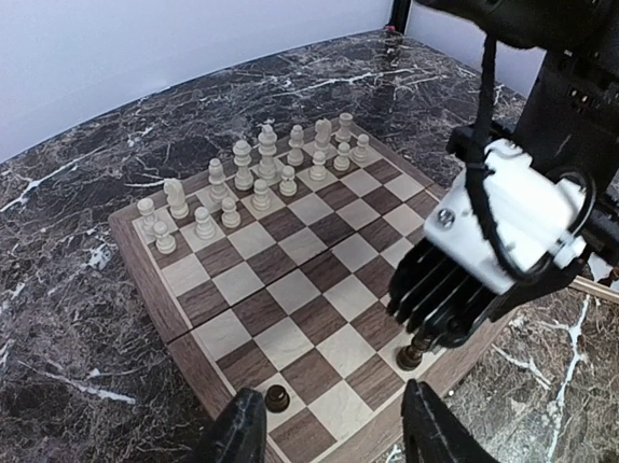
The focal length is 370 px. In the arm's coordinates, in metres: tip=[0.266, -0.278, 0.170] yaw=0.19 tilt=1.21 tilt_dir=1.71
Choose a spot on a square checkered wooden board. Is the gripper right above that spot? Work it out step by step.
Square checkered wooden board: pixel (276, 300)
Going straight down, the gripper lands at: (307, 455)
Gap right in the image ~ -0.025 m
Gap up in the image ~ 0.110 m
Image right, in the arm's axes = (cos(yaw), sin(yaw)) = (cos(0.19), sin(0.19)) = (0.982, 0.189)
Image up, in the arm's axes = (-sin(yaw), cos(yaw)) = (-0.189, 0.982)
Move = gap right * image right + gap up * image up = -0.025 * (0.982, 0.189) + 0.110 * (-0.189, 0.982) = (-0.045, 0.103) m
Goal = tip + move = (0.266, -0.278) + (-0.045, 0.103) = (0.221, -0.175) m
Distance to move = sqrt((-0.045)**2 + 0.103**2) = 0.112 m
Lined up (within 0.02 m)? 0.112 >= 0.02, so no
